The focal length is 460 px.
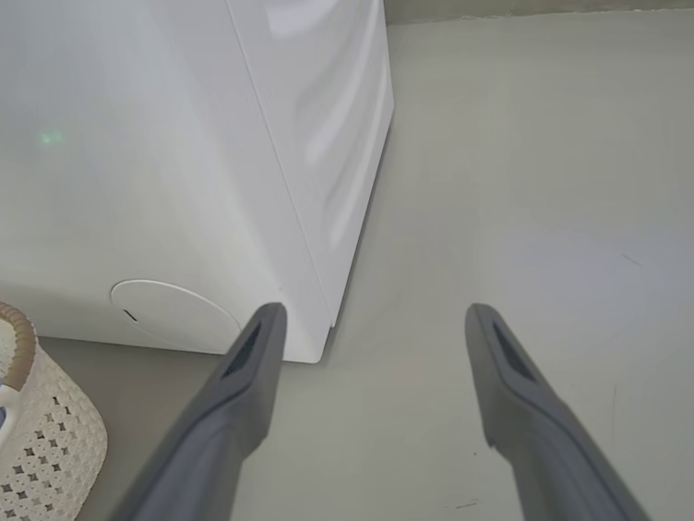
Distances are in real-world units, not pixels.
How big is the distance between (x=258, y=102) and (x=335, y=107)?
0.457 feet

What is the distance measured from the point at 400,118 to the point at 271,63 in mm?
415

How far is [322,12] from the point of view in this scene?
1.082 feet

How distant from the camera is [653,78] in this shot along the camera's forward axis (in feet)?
1.976

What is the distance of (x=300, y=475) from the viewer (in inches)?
13.90

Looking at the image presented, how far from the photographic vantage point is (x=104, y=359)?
1.489 ft

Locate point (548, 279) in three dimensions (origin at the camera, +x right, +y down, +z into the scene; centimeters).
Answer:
(19.0, 1.8, 42.8)

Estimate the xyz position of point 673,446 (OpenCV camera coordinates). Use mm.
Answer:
(232, 133, 319)

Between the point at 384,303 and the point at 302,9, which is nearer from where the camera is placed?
the point at 302,9

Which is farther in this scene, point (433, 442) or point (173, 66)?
point (433, 442)

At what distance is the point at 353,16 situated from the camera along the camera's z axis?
0.411 metres

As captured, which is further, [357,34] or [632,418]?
[357,34]

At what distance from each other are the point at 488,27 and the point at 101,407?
810mm

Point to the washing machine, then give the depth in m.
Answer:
(92,142), 0.220 m

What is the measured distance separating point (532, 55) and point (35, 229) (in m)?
0.700

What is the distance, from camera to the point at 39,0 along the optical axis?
0.165 meters

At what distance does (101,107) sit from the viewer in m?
0.200

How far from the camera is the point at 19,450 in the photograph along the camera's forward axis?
0.962 ft
